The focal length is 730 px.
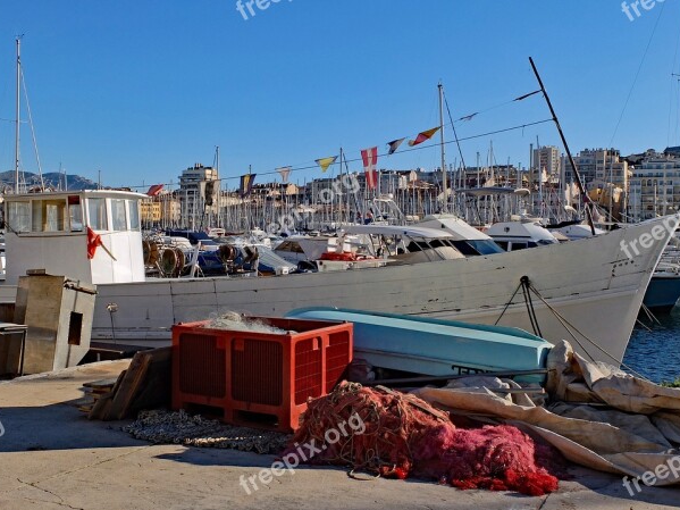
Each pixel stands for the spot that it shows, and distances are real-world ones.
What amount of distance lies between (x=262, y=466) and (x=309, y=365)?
4.08 feet

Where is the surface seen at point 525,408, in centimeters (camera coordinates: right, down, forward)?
(146, 121, 579)

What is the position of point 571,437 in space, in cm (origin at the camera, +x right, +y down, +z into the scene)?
(176, 139, 557)

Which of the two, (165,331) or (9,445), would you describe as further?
(165,331)

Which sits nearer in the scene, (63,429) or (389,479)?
(389,479)

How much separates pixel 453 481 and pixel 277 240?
46998mm

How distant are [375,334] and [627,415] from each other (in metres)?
2.68

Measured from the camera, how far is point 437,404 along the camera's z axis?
20.3 ft

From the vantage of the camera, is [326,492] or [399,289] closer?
[326,492]

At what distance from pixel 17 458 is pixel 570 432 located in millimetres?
4162

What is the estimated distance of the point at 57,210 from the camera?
1391 cm

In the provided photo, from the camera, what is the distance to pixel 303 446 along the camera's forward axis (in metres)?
5.56

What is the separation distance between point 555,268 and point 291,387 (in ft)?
25.4

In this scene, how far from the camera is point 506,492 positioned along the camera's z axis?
4.84 metres

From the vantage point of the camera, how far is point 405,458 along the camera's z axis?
530 cm

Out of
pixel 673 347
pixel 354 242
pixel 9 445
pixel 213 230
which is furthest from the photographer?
pixel 213 230

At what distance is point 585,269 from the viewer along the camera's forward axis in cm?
1274

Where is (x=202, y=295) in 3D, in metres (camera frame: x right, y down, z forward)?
(-2.57, 0.77, 13.63)

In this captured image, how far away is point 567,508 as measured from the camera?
4568mm

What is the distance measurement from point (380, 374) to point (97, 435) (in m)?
2.82

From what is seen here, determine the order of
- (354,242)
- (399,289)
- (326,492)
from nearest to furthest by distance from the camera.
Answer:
(326,492), (399,289), (354,242)

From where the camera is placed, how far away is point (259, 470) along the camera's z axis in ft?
17.2

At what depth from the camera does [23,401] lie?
726 centimetres
